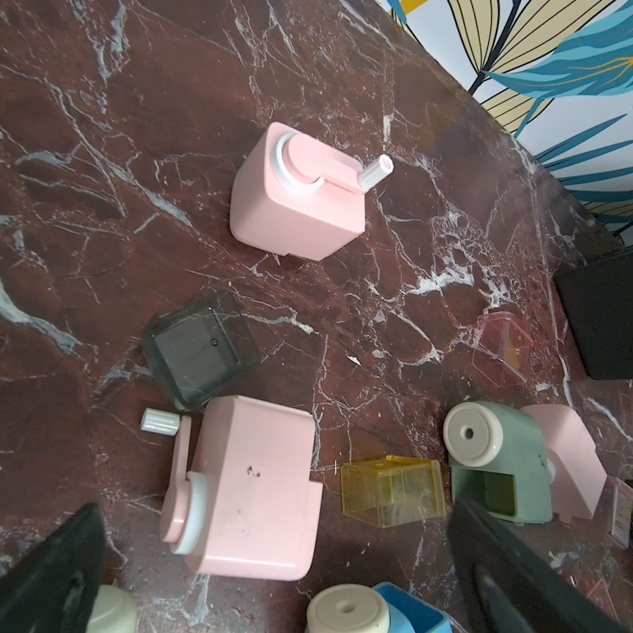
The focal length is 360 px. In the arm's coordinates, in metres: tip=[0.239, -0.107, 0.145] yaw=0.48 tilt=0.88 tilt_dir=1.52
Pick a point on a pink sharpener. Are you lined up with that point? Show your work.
Pink sharpener: at (301, 185)
Going straight down, the gripper lands at: (158, 462)
Error right in the image: about 0.054 m
Error up in the image: about 0.147 m
Image right, in the arm's axes = (cos(yaw), sin(yaw)) = (cos(0.48), sin(0.48)) = (0.887, 0.462)
Image up, in the arm's axes = (-sin(yaw), cos(yaw)) = (-0.462, 0.887)
Move = error right * image right + error up * image up = 0.054 * (0.887, 0.462) + 0.147 * (-0.462, 0.887) = (-0.020, 0.155) m
New position = tip + move = (0.239, -0.107) + (-0.020, 0.155) = (0.219, 0.048) m
Length of the move = sqrt((-0.020)^2 + 0.155^2) = 0.156 m
Lined up (within 0.02 m)? 0.156 >= 0.02, so no
